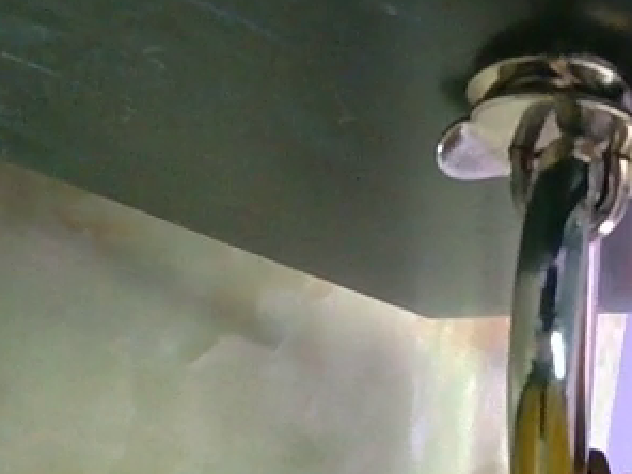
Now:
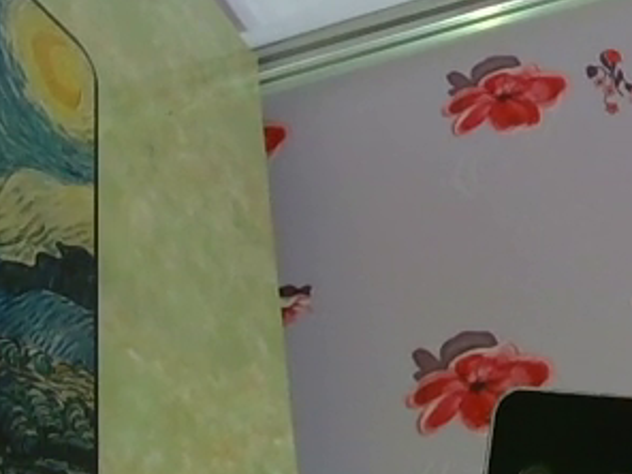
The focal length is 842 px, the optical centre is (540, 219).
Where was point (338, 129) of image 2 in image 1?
out of view
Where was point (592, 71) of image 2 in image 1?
out of view
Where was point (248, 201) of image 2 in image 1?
out of view
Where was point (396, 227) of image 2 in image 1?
out of view
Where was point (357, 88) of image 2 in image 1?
out of view
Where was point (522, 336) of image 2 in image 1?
out of view
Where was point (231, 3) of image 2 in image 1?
out of view
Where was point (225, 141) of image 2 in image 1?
out of view
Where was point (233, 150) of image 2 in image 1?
out of view
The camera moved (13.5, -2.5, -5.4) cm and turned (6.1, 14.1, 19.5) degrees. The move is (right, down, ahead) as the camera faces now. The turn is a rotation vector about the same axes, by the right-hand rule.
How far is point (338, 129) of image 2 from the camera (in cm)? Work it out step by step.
Same point in image 1: out of view, so can't triangulate
Depth ≈ 81.4 cm
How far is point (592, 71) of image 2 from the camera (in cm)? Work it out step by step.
Same point in image 1: out of view, so can't triangulate
Depth ≈ 80.2 cm
